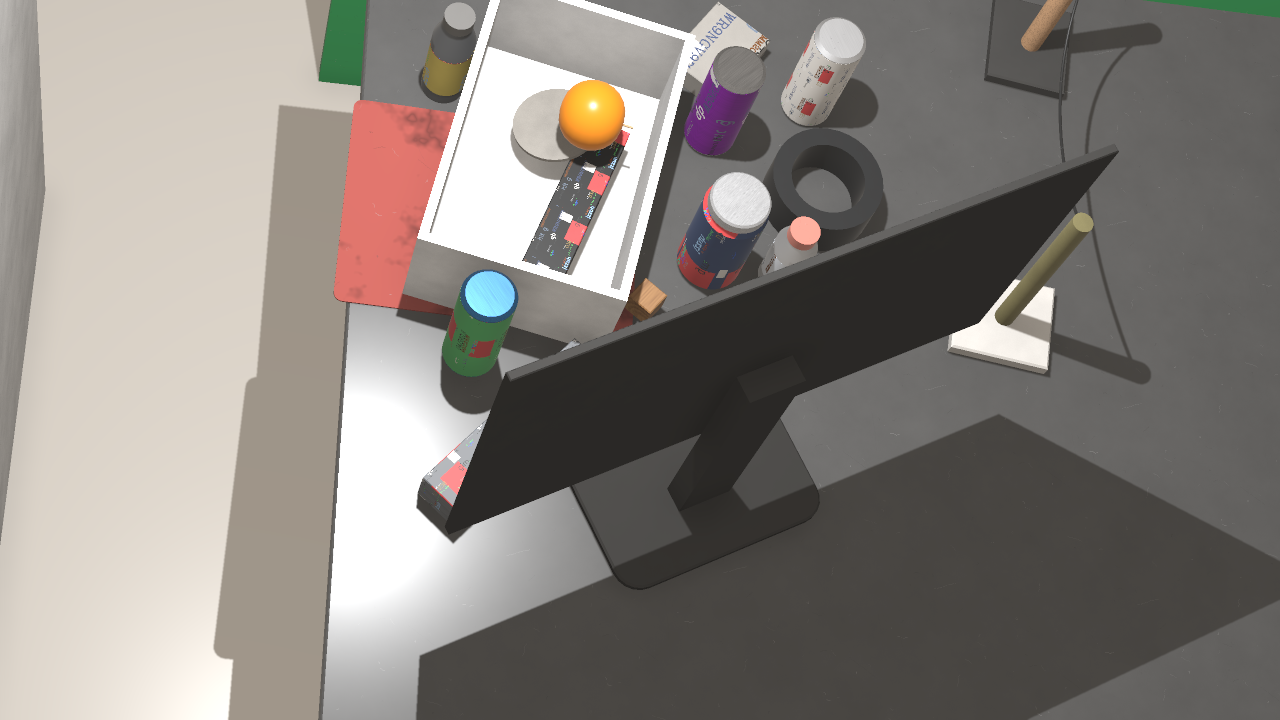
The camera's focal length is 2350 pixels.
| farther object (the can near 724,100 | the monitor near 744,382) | the can |
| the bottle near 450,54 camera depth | 7.4 feet |
